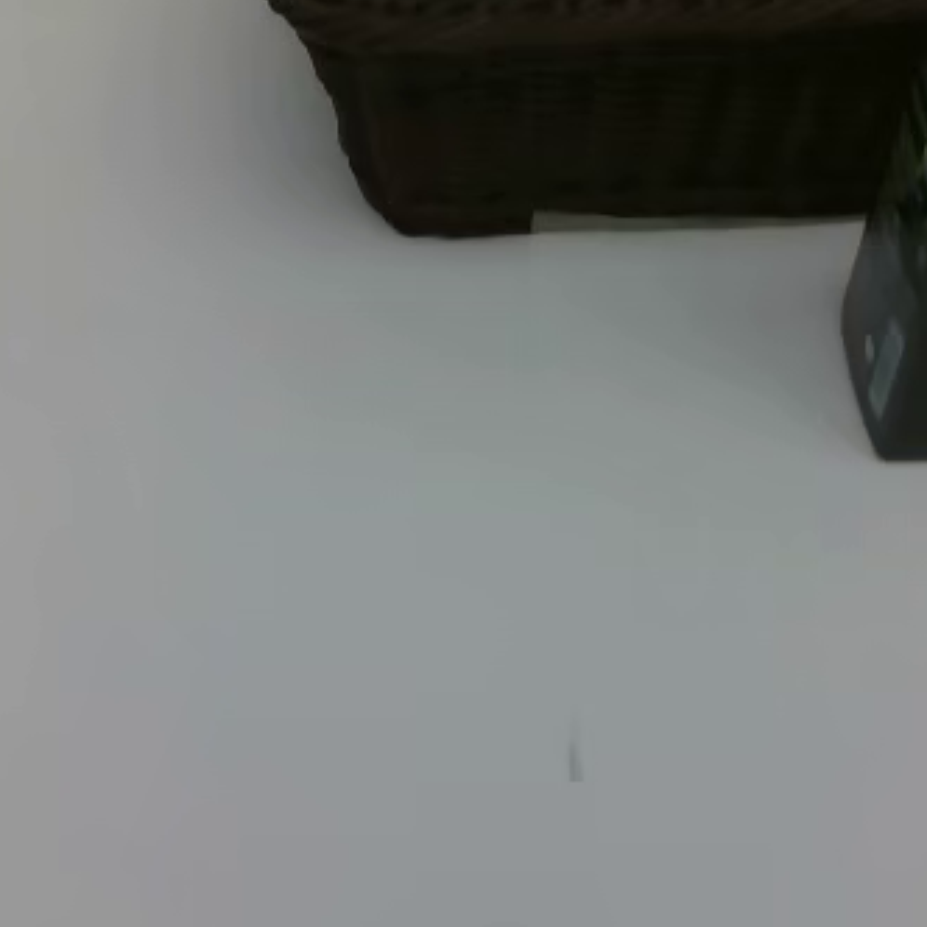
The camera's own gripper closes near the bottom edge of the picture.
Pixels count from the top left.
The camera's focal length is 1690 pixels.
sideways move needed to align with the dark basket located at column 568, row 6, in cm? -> Right by 3.6cm.
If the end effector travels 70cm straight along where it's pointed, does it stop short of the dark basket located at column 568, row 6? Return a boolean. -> False
